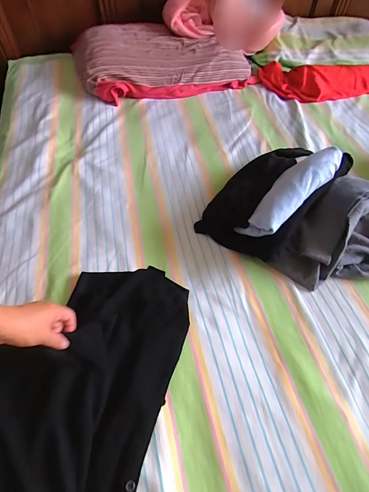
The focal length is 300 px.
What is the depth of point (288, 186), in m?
0.576
